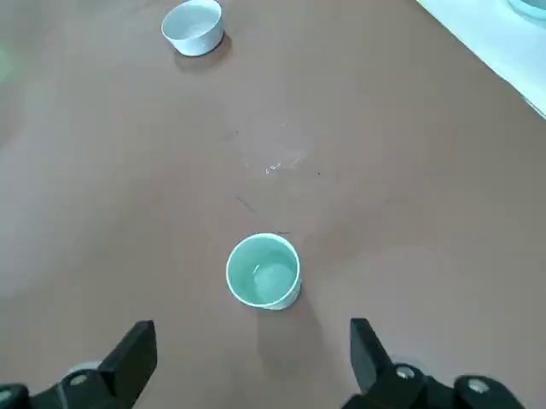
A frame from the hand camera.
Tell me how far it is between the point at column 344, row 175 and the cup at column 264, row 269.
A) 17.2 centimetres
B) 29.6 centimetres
A
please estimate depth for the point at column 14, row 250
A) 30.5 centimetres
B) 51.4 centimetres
B
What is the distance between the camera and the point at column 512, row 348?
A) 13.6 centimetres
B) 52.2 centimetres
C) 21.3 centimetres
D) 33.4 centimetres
D
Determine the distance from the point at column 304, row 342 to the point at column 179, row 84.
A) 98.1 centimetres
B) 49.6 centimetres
B
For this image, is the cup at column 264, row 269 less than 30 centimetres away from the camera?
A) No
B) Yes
A
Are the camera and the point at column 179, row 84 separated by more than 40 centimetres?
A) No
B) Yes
B
